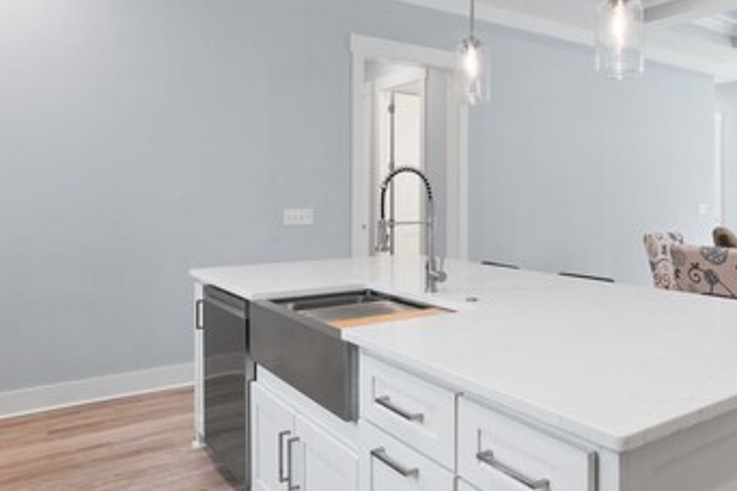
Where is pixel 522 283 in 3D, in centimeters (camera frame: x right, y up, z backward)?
(64, -15, -260)

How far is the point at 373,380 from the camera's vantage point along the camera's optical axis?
66.3 inches

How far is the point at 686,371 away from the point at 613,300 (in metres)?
0.89

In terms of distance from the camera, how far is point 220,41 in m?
4.23

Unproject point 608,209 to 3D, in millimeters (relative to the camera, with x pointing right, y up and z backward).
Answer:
(2388, 349, -6094)

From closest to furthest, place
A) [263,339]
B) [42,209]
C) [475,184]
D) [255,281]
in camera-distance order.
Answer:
[263,339] → [255,281] → [42,209] → [475,184]

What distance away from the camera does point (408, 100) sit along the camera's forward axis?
19.7ft

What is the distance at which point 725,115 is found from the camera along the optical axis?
26.2 feet

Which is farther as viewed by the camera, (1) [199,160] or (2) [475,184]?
(2) [475,184]

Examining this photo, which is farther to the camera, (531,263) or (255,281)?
(531,263)

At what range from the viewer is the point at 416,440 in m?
1.49

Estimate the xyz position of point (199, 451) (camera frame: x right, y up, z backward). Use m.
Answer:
(-0.74, -0.94, -3.26)

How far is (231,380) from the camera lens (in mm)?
2688

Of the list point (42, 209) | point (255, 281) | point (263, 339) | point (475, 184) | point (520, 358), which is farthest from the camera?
point (475, 184)

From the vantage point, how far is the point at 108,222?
13.2ft

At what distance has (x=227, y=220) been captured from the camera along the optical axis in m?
4.32

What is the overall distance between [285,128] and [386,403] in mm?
3120

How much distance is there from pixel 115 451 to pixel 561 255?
12.8 ft

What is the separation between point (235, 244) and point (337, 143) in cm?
97

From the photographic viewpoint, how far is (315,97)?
14.9 feet

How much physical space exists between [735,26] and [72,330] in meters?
6.37

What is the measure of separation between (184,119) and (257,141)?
1.47 feet

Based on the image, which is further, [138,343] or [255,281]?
[138,343]
